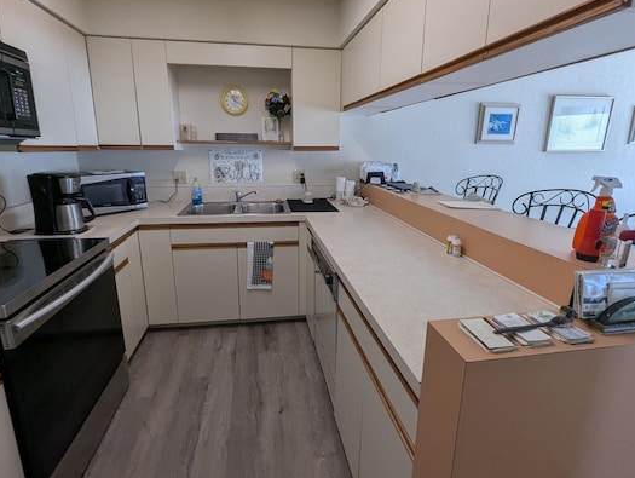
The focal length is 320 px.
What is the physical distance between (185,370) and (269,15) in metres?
2.47

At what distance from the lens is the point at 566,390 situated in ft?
1.94

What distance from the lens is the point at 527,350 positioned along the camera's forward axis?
56cm

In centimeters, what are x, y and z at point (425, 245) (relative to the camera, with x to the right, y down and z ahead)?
(53, 2, 163)

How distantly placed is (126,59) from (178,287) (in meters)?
1.65

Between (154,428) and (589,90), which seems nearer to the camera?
(154,428)

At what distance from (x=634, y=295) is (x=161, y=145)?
2.56 meters

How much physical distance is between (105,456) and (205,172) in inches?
77.0

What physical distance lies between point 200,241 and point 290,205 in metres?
0.74

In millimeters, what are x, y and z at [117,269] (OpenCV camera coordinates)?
(-1162, 169, 1849)

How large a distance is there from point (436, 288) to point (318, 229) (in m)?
0.89

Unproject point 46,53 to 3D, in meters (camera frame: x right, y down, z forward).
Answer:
(-1.52, -1.04, 1.70)

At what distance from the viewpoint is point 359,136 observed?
2.79 m

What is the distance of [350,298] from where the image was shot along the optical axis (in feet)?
4.18

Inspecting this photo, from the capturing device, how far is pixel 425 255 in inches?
58.1

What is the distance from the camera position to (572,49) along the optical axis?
0.93 m

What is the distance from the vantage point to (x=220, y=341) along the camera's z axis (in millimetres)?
2316

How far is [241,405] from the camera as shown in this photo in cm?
178

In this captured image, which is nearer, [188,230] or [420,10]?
[420,10]

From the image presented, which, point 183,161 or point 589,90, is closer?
point 183,161

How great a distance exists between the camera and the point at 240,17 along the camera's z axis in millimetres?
2194

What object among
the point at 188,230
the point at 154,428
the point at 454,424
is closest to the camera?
the point at 454,424

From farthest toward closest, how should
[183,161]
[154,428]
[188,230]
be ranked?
1. [183,161]
2. [188,230]
3. [154,428]
